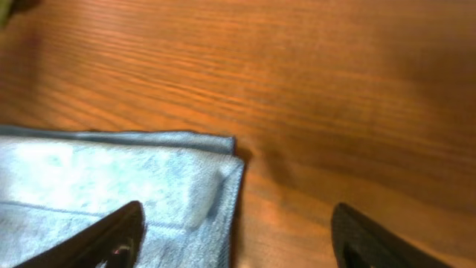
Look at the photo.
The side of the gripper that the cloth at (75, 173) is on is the left.
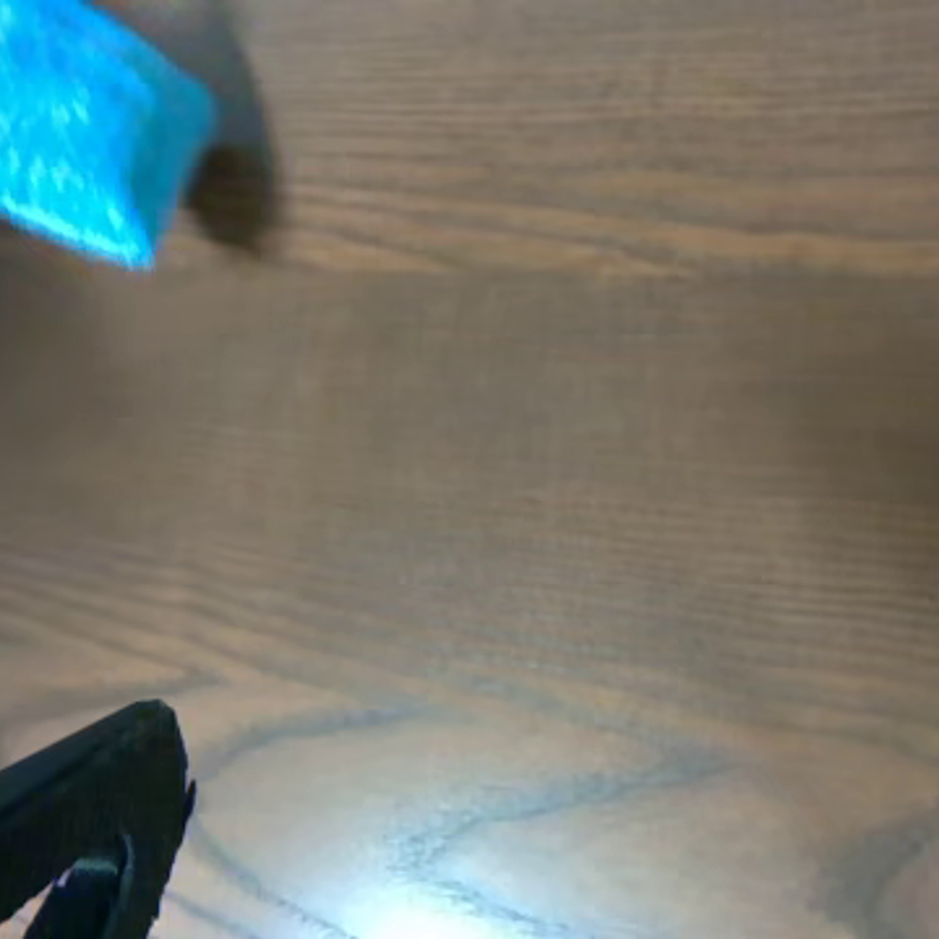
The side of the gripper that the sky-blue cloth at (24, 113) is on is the left.
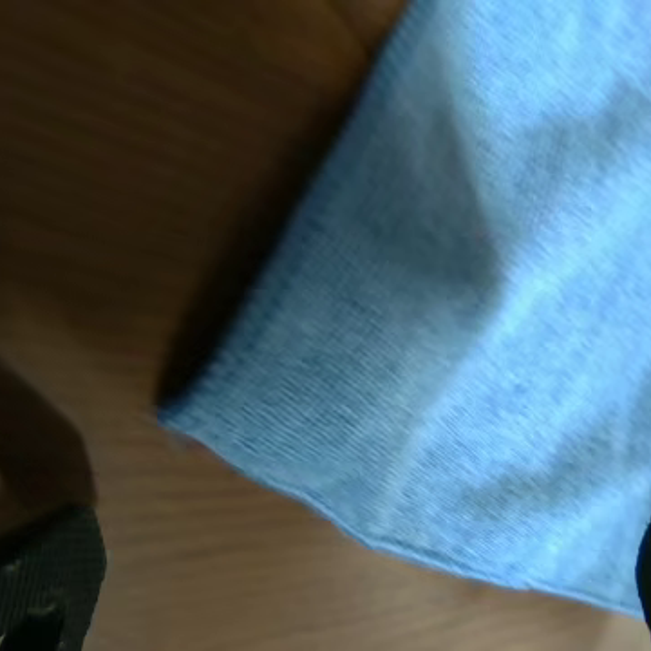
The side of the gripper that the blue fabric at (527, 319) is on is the right.
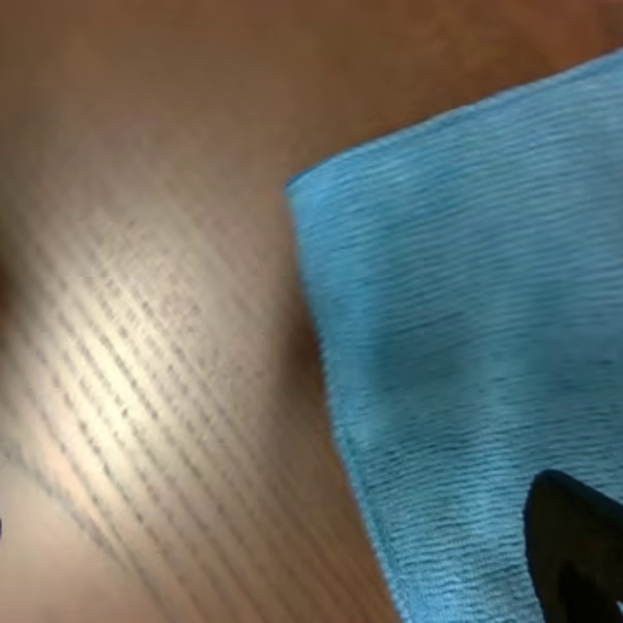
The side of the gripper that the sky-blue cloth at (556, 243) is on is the right.
